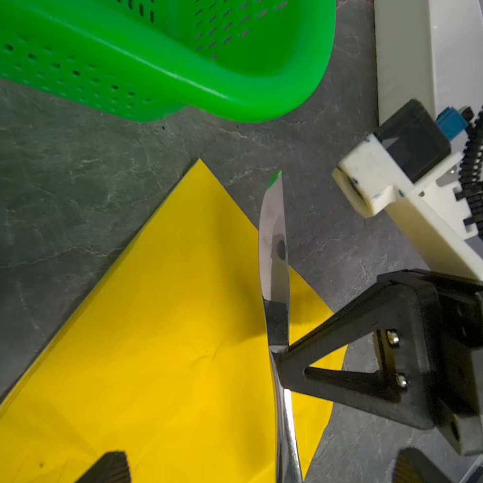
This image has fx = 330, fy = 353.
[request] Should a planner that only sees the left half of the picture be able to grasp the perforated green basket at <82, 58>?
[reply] Yes.
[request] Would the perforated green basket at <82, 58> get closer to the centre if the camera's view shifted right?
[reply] No.
